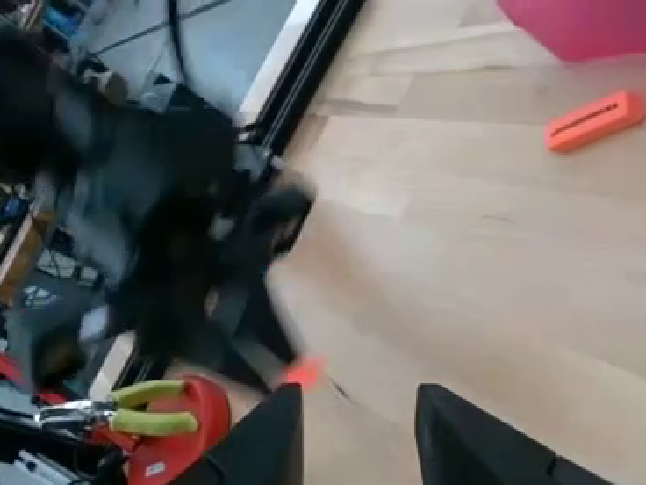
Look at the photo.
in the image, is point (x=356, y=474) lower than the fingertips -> Yes.
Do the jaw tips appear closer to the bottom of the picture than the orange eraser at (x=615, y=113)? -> Yes.
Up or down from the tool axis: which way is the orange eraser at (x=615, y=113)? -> Up.
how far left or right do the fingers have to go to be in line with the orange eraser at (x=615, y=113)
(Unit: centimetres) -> 17.4 centimetres right.
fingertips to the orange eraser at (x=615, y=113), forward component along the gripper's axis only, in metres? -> 0.275 metres.
